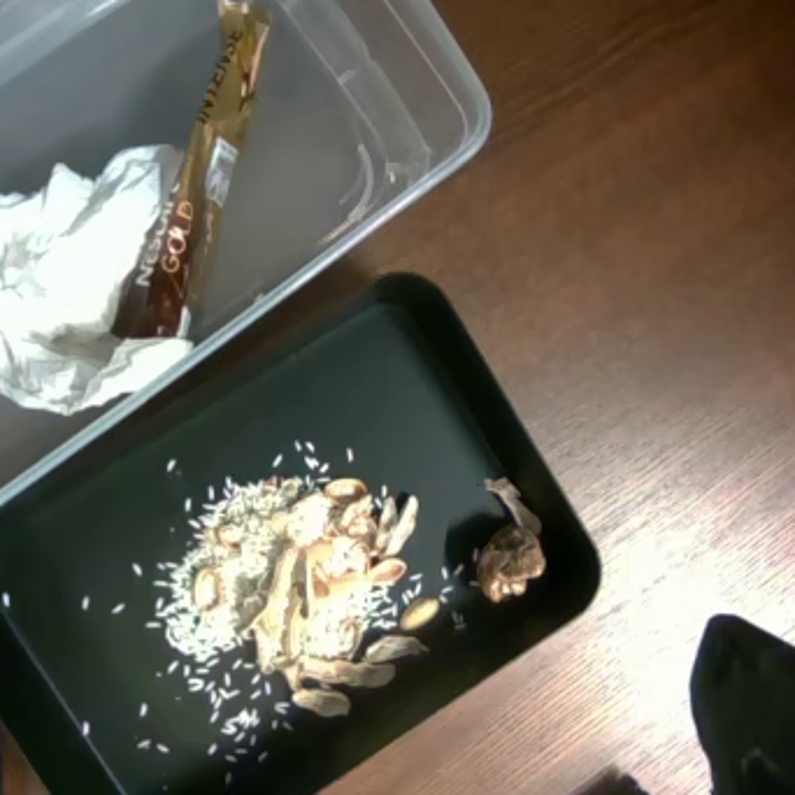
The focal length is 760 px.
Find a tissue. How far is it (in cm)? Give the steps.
Position in the image: (24, 275)
Endpoints: (42, 188), (83, 408)
Size in the image = √((83 − 42)² + (408 − 188)²) = 224 px
Physical size ≈ 9.3 cm
Depth = focal length × physical size ÷ size in the image = 760 × 9.3 ÷ 224 = 31.6 cm
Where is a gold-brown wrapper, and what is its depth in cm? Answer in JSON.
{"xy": [159, 303], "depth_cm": 33.1}
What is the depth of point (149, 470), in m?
0.376
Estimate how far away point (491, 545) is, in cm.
38.5
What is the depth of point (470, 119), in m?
0.286
